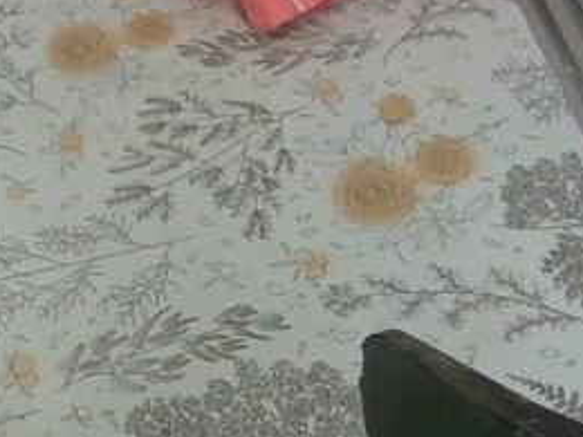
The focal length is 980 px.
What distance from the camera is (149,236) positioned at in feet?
1.560

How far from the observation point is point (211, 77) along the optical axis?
53.6 centimetres

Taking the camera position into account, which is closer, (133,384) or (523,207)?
(133,384)

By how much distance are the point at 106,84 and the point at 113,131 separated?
0.034m

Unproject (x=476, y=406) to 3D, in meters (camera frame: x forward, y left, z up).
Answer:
(0.114, -0.020, -0.021)

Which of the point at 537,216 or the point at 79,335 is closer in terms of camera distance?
the point at 79,335

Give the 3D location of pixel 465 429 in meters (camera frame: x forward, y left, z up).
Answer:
(0.115, -0.019, -0.024)

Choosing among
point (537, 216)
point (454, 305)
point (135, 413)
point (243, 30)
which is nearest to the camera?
point (135, 413)

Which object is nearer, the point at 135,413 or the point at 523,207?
the point at 135,413

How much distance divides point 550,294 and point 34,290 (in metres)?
0.239

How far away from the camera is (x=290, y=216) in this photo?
48.9 cm

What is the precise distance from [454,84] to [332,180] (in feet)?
0.301

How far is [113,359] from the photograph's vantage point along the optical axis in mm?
438

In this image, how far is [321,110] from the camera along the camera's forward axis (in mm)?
528

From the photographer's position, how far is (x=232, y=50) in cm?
54.6

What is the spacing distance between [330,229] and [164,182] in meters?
0.086

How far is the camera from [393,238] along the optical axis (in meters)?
0.487

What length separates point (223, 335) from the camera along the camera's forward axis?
0.450 m

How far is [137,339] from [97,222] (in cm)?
6.8

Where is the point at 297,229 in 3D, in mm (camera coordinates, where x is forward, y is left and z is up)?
(485, 0, -6)

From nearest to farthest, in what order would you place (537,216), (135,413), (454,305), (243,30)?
(135,413), (454,305), (537,216), (243,30)

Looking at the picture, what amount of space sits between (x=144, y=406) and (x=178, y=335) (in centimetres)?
3.9

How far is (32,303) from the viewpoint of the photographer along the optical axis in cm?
45.0
